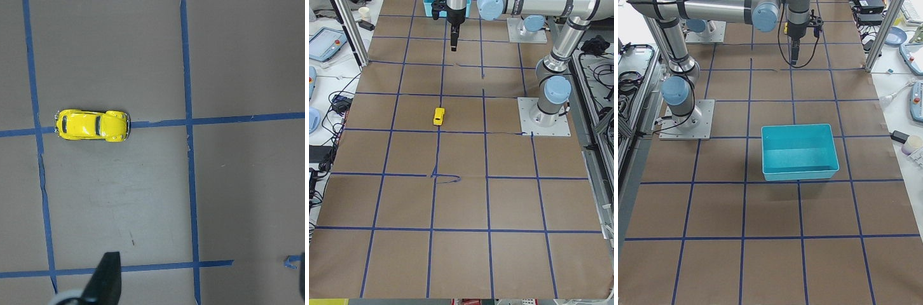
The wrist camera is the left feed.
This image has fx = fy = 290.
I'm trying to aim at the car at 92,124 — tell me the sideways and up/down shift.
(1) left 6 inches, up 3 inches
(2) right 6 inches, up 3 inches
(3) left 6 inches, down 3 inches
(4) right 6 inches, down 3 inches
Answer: 1
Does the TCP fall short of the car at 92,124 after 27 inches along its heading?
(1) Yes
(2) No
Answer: 2
